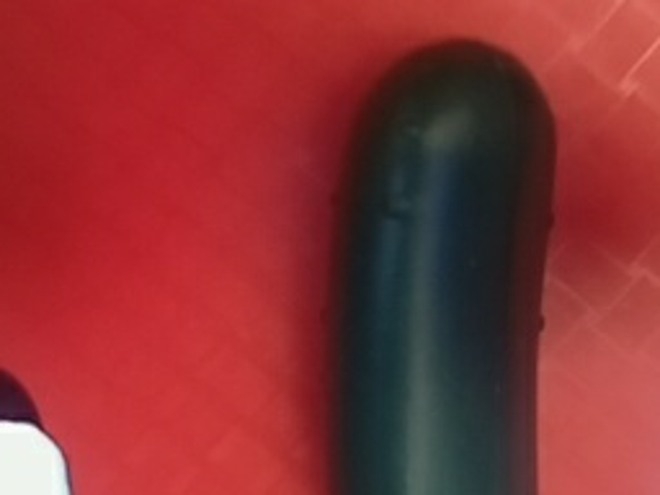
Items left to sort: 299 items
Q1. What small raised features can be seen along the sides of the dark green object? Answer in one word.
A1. Bumps

Q2. How far into the scene is the pickle @ (449, 359), counting from the camera? Give it in m. Answer in JSON.
A2. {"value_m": 0.110}

Q3. How far is the spot at pixel (359, 341) away from the pickle @ (449, 359)? Give it in m. Answer in JSON.
A3. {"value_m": 0.012}

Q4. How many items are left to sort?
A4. There are 299 items left to sort.

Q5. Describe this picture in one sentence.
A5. A dark green, rounded object with a few small bumps lies on a red surface with faint lines, and part of a white and dark object shows at the lower left edge.

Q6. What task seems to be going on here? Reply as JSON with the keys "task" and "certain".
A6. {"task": "possibly approaching or picking up the dark green object", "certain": false}

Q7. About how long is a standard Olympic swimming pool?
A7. 50 metres

